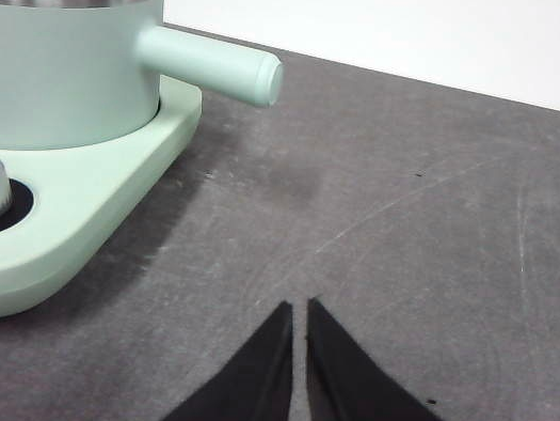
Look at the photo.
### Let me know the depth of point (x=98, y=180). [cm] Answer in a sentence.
The camera sees point (x=98, y=180) at a depth of 26.5 centimeters.

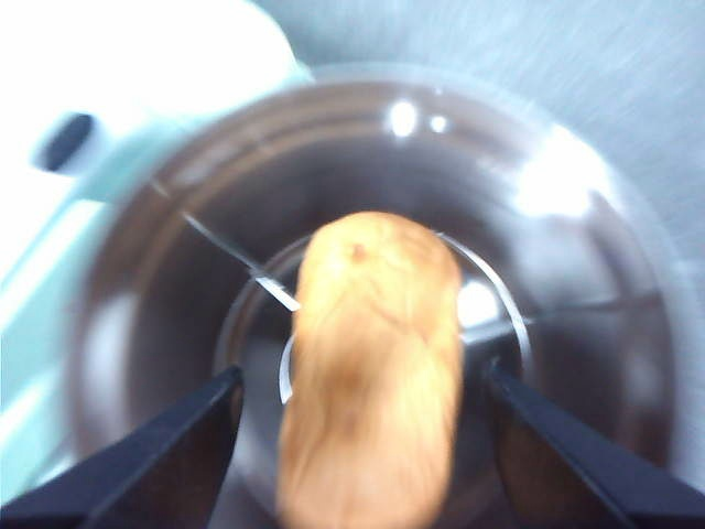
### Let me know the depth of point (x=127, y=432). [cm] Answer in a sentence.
The camera sees point (x=127, y=432) at a depth of 14.0 centimeters.

